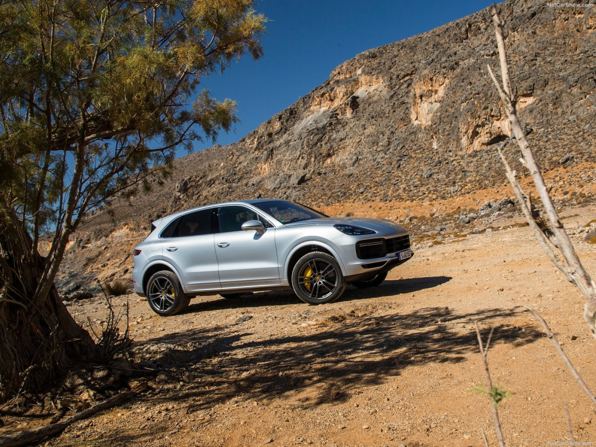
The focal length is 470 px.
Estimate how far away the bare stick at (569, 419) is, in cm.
141.9
